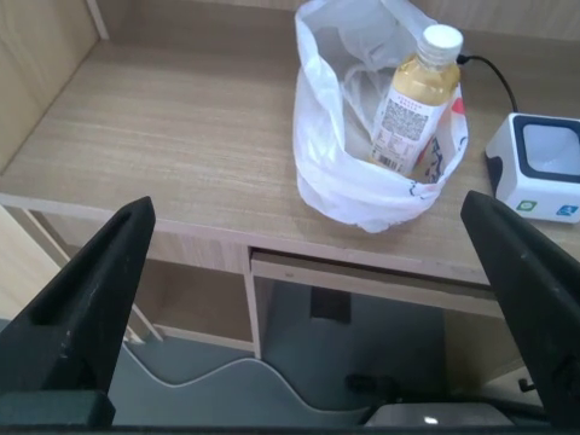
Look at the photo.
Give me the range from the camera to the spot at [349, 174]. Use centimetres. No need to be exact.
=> Looks like 39cm.
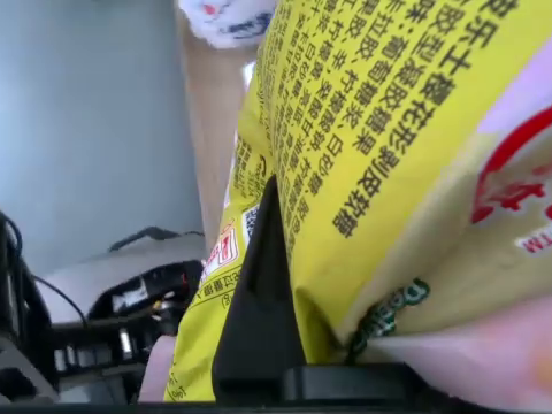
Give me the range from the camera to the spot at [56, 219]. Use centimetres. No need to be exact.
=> Looks like 119cm.
